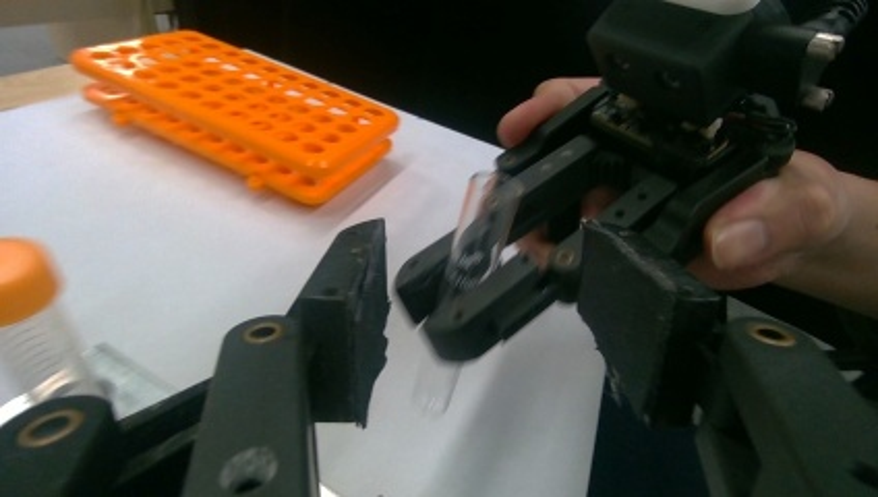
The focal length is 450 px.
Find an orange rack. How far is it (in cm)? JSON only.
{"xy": [290, 129], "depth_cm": 33.6}
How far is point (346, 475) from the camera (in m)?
0.206
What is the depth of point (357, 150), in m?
0.347
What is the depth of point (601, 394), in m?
0.270
